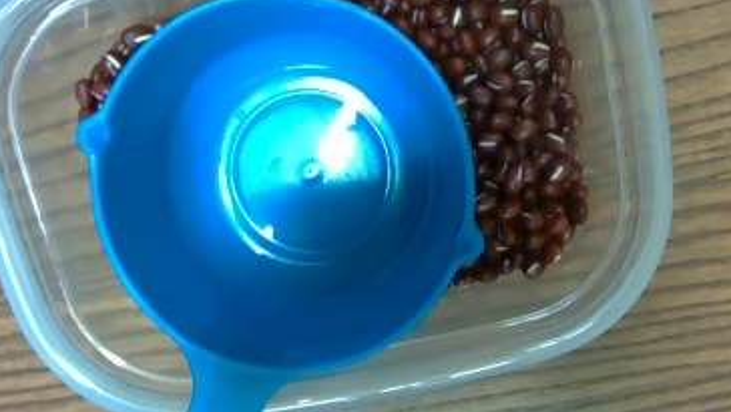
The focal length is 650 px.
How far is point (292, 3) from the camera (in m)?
0.141
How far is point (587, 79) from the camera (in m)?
0.188
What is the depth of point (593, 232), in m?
0.223
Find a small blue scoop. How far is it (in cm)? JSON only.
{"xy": [276, 139], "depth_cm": 18.1}
